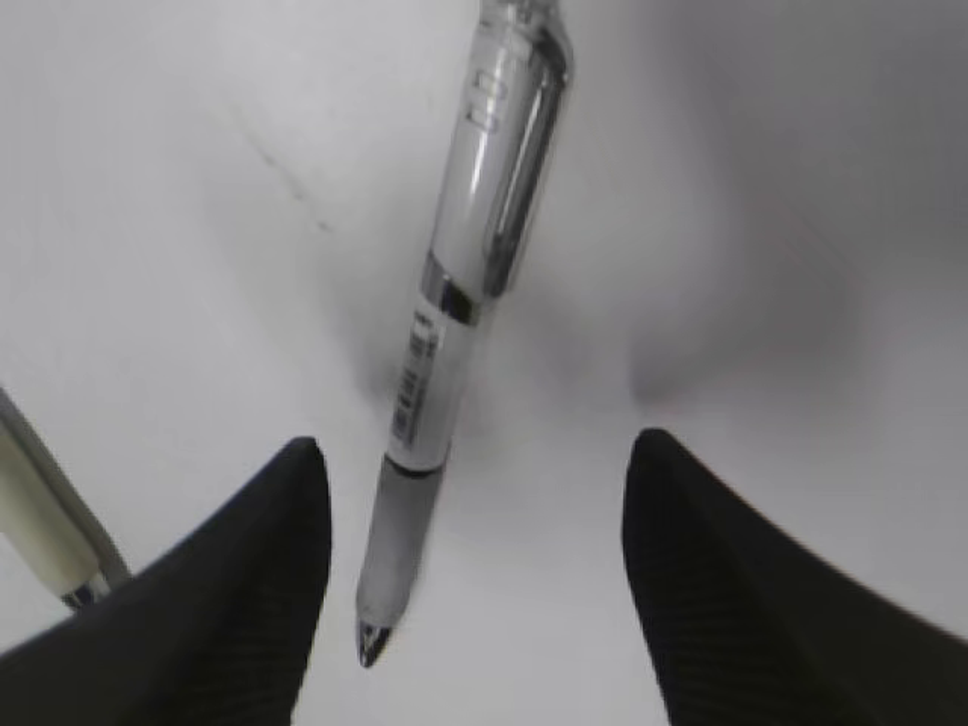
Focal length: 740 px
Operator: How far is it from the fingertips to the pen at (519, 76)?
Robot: The pen at (519, 76) is located 0.065 meters from the end effector's fingertips.
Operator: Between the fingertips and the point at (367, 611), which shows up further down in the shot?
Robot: The point at (367, 611) is further down in the shot.
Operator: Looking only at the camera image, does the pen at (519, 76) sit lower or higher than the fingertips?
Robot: In the camera image, the pen at (519, 76) appears higher than the fingertips.
